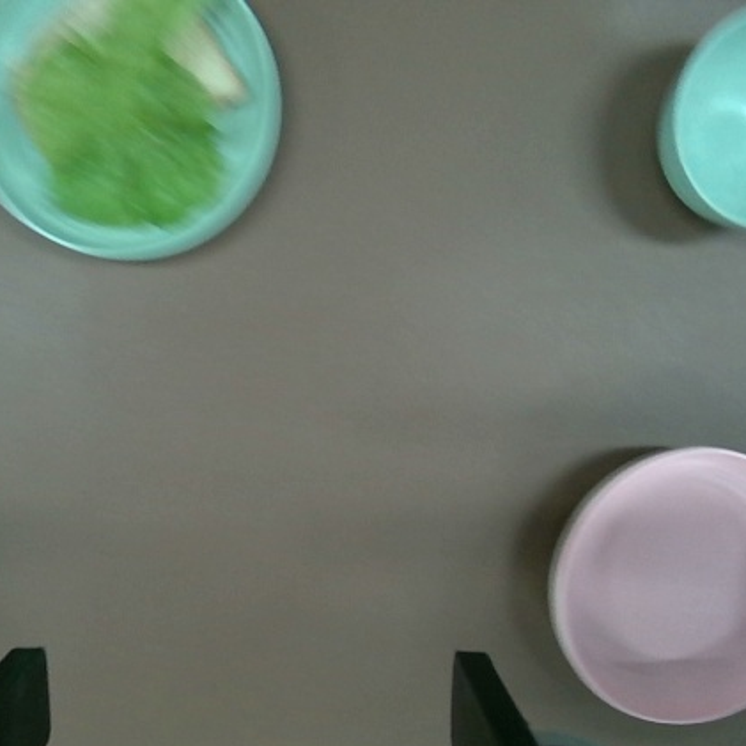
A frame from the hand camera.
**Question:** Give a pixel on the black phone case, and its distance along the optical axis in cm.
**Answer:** Not in the image.

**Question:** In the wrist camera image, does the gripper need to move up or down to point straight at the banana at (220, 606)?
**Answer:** No banana in view.

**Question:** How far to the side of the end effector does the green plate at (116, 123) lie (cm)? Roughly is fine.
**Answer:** 10 cm left.

